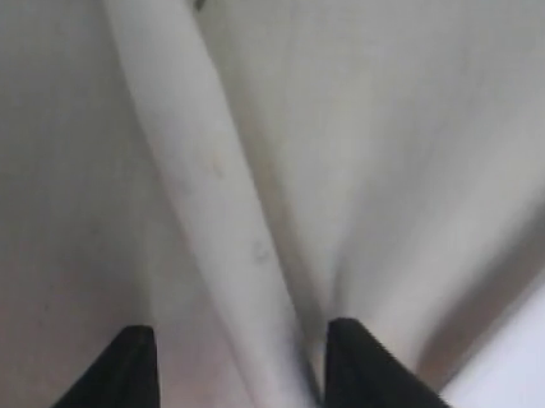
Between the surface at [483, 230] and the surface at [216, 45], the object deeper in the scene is the surface at [483, 230].
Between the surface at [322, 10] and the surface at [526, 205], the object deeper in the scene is the surface at [526, 205].
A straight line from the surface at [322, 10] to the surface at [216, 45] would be 0.018 m long.
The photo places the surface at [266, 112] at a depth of 0.105 m.
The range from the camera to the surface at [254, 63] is 0.100 m.
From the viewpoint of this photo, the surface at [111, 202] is 0.111 m away.
